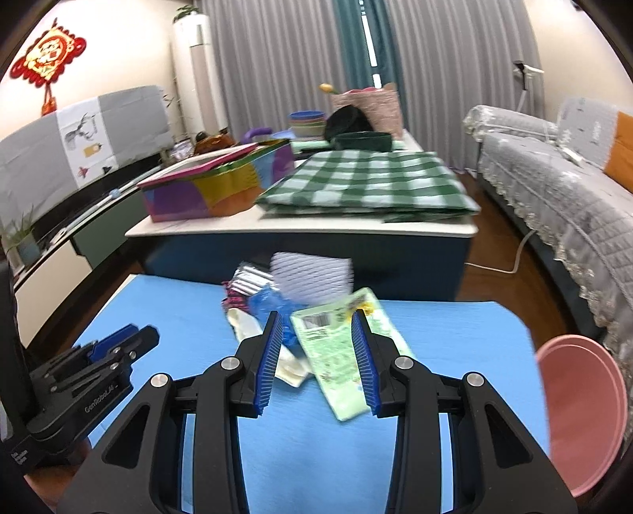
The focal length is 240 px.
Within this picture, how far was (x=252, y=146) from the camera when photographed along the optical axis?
37.0 cm

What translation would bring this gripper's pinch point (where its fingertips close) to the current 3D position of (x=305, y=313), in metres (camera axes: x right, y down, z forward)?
(-0.012, 0.017, 0.109)

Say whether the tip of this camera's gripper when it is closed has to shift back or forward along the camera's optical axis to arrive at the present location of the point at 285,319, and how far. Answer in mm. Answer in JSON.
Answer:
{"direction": "forward", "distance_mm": 100}

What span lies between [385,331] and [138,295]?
16.82 inches

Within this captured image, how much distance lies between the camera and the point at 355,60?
1415 millimetres

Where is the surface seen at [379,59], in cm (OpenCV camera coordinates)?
(49.8, -157.2, 137.9)

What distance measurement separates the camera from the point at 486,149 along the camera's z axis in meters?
1.068

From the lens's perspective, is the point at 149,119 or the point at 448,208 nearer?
the point at 448,208

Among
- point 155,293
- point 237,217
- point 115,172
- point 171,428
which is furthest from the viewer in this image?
point 115,172

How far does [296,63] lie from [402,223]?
2.072 m

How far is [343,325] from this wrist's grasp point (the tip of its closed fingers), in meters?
0.122

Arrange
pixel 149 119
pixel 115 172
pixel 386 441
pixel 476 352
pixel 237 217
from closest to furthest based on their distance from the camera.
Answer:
1. pixel 386 441
2. pixel 476 352
3. pixel 237 217
4. pixel 115 172
5. pixel 149 119

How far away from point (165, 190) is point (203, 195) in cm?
8.8

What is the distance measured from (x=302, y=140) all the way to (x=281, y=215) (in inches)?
19.82

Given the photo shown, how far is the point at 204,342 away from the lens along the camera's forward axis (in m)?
0.274

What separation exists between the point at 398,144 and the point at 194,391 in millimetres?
680

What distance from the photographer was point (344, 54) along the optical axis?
1397mm

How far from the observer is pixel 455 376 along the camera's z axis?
0.624 feet

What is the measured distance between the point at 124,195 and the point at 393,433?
4.998ft

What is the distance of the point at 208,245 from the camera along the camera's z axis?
0.323m

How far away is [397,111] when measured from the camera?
63.2 centimetres

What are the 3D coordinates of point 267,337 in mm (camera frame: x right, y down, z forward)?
(-19, 31, 91)

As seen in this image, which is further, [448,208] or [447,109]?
[447,109]

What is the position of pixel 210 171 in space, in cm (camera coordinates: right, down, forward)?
(-14.4, -12.1, 29.5)

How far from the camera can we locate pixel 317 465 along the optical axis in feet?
0.481

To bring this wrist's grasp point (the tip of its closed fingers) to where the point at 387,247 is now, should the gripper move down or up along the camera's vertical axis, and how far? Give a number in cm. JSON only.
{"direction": "up", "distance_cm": 4.9}

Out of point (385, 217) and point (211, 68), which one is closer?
point (385, 217)
